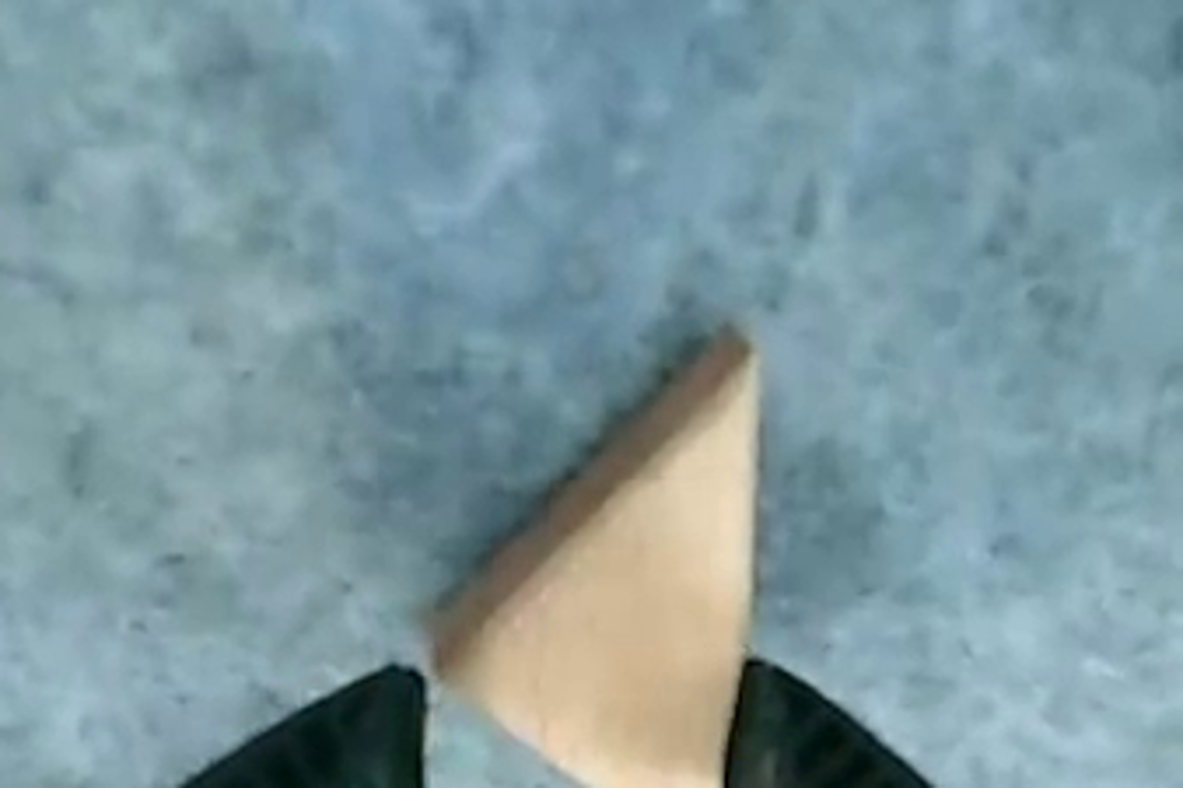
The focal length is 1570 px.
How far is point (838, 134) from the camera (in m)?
0.112
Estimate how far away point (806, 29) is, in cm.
10.9
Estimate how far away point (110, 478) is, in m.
0.122
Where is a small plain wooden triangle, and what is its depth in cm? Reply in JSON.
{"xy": [600, 635], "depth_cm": 12.1}
